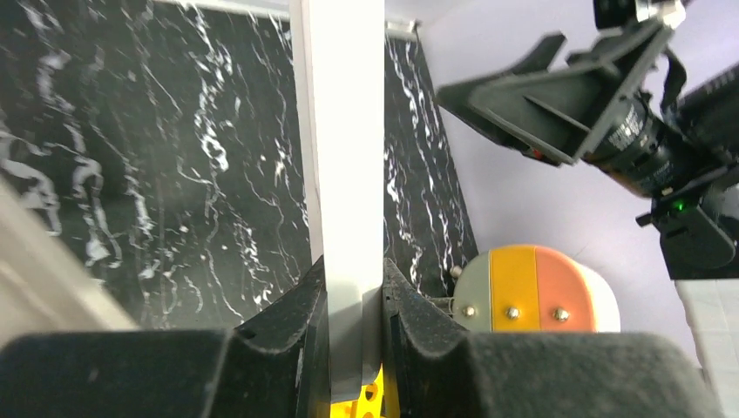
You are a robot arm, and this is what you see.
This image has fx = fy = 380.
I'd like to know which is nearer the camera: pixel (538, 308) or pixel (578, 137). Return JSON.
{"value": "pixel (578, 137)"}
Depth order question: does pixel (281, 83) come after pixel (619, 165) going away from the camera? Return JSON.
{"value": true}
Estimate the camera's range to pixel (448, 380). [mm] Return JSON.
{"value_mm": 36}
For this image, is pixel (243, 205) less than 760 millimeters away from the camera? Return JSON.
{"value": true}
Next, the distance between pixel (281, 83) and pixel (448, 380). [mm] Return JSON.
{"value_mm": 537}
Tell me how far into the scene pixel (681, 224) sits, measured from the camera. [mm] Return JSON.
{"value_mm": 293}
